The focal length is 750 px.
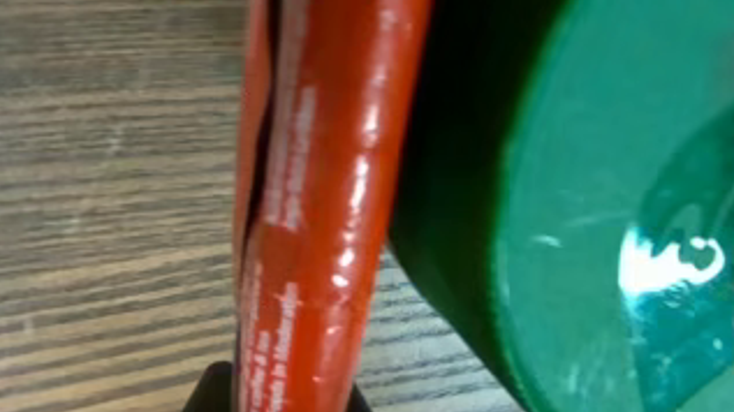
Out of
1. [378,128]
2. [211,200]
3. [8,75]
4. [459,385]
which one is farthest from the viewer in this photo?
[459,385]

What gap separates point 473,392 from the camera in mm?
184

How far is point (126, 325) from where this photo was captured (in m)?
0.145

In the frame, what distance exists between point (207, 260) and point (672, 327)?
9.3 centimetres

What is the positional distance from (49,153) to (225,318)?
49mm

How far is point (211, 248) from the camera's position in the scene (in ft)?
0.472

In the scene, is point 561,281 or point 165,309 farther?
point 165,309

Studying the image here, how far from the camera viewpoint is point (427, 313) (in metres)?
0.169

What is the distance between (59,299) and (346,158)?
102 mm

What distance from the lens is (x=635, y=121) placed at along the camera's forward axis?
0.061m

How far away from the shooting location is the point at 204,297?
0.148 meters

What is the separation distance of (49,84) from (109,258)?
0.115ft

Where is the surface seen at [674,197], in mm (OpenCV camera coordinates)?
(25, -1, 66)

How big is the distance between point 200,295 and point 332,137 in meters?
0.100

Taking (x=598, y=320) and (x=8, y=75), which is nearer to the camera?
(x=598, y=320)

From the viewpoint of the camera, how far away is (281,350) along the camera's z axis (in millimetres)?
63

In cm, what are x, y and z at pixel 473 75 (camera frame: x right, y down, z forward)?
(0.8, -1.0, 6.0)

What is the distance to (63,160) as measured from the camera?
12.6 centimetres

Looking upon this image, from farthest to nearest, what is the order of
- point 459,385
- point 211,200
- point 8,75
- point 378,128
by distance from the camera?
point 459,385 → point 211,200 → point 8,75 → point 378,128

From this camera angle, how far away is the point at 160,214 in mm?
137

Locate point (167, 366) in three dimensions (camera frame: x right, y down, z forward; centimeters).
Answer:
(-4.0, 3.2, 15.2)

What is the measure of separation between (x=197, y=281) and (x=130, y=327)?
16 millimetres

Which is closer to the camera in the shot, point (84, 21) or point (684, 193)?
point (684, 193)
